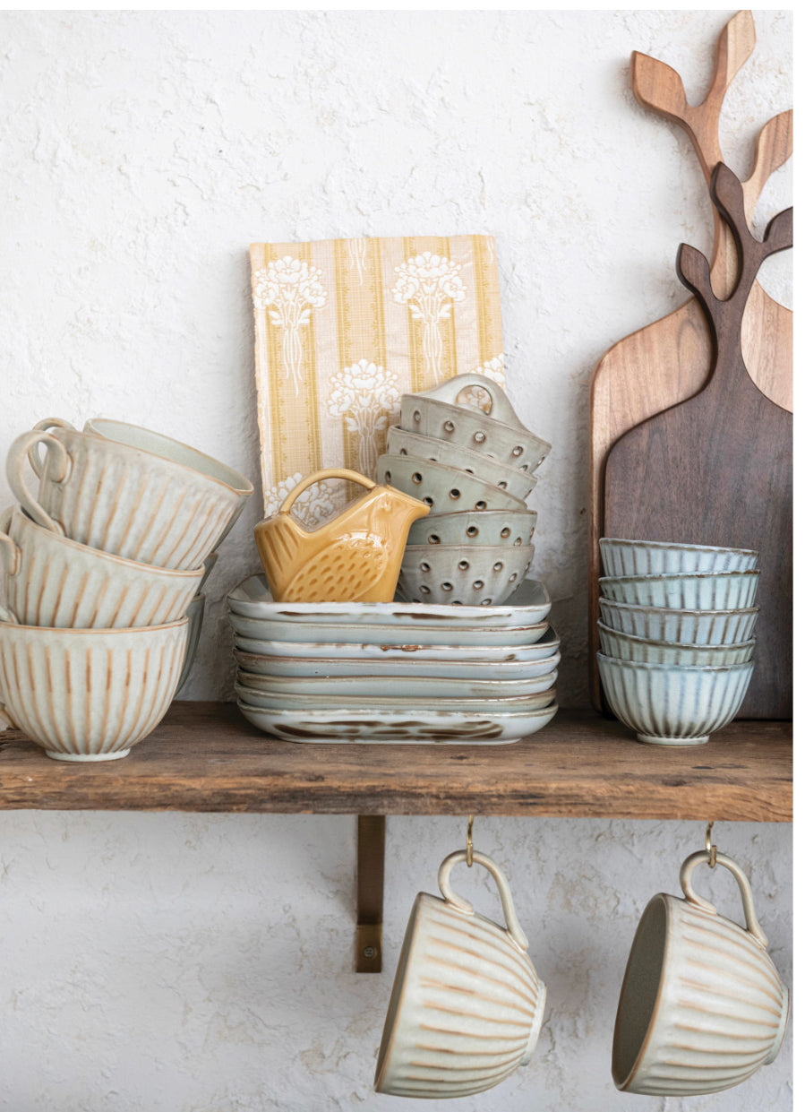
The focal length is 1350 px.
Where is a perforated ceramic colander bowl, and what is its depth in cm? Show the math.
Location: (474, 421)
Endpoints: (403, 395), (548, 452)
Span in pixels = sqrt((548 - 403)^2 + (452 - 395)^2) = 156 px
Actual span: about 10.0 cm
Distance = focal length * actual span / span in pixels = 1350 * 10.0 / 156 = 86.5 cm
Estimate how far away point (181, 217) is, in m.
0.961
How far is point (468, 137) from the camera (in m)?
0.960
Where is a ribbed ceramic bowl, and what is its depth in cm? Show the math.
Location: (671, 557)
Endpoints: (601, 555), (756, 559)
Span in pixels = sqrt((756 - 601)^2 + (559 - 555)^2) = 155 px
Actual span: about 9.8 cm
Distance = focal length * actual span / span in pixels = 1350 * 9.8 / 155 = 85.4 cm
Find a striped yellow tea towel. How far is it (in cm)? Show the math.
Location: (362, 347)
Endpoints: (261, 465), (461, 236)
Span in pixels = sqrt((461 - 261)^2 + (465 - 236)^2) = 304 px
Actual span: about 21.4 cm
Distance = focal length * actual span / span in pixels = 1350 * 21.4 / 304 = 95.0 cm
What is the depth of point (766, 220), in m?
0.963
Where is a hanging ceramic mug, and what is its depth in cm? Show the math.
Location: (459, 996)
Endpoints: (440, 1097), (486, 858)
Span in pixels = sqrt((486 - 440)^2 + (1097 - 858)^2) = 243 px
Actual span: about 14.6 cm
Distance = focal length * actual span / span in pixels = 1350 * 14.6 / 243 = 81.1 cm
